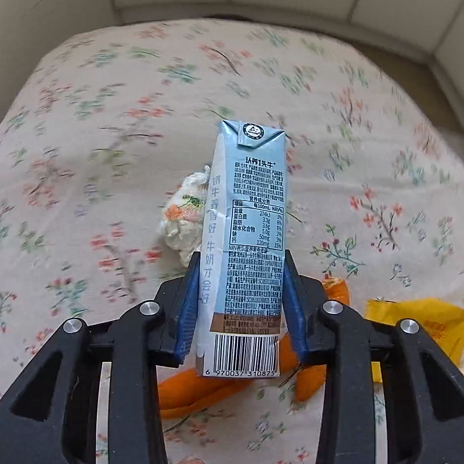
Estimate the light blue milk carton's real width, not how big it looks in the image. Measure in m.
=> around 0.034 meters
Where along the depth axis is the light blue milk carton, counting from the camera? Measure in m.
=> around 0.102 meters
